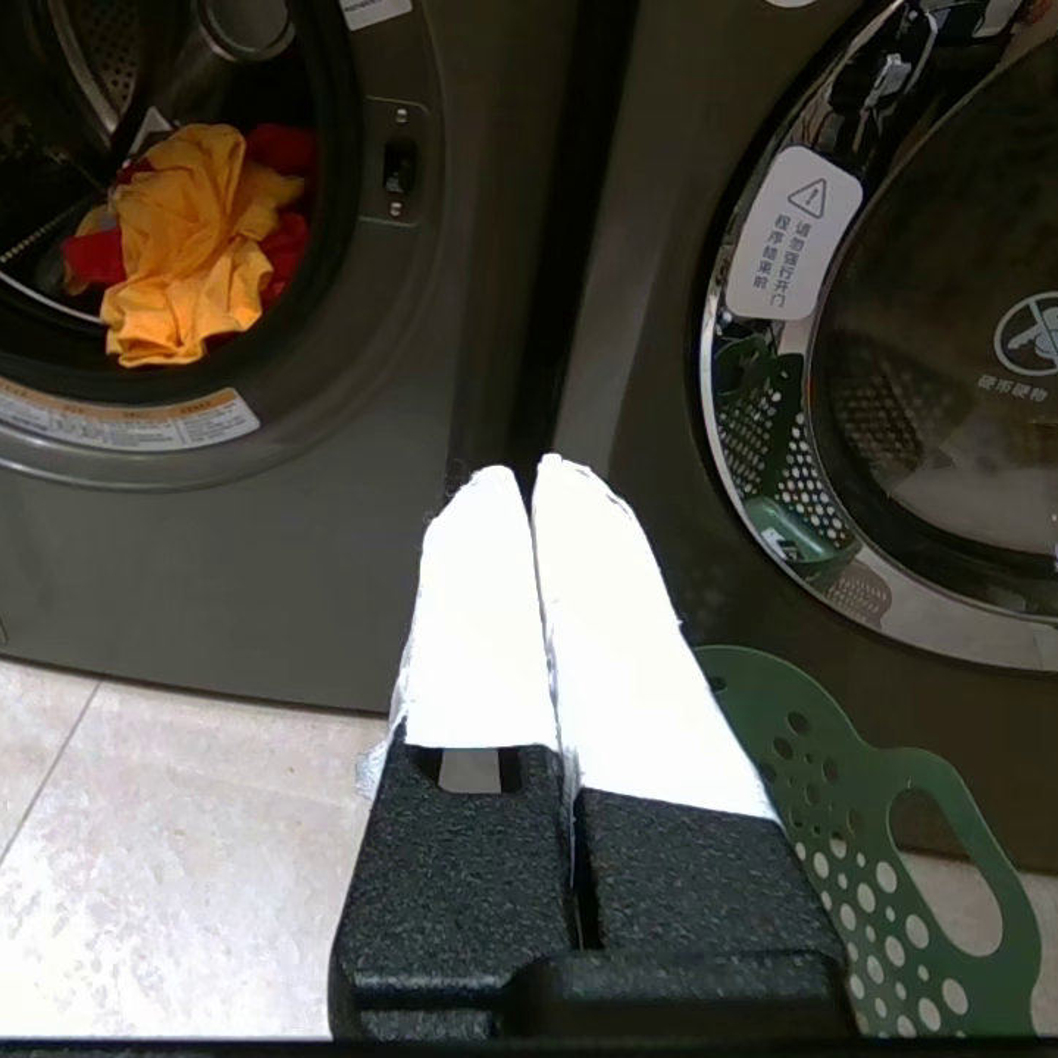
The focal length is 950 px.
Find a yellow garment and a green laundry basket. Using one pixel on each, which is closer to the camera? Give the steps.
Yellow garment: pixel (193, 207), depth: about 78.6 cm
Green laundry basket: pixel (932, 989), depth: about 57.6 cm
Comparison: 57.6 < 78.6
Answer: green laundry basket
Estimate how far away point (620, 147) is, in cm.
54.8
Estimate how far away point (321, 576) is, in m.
0.83
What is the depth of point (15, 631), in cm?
94.2
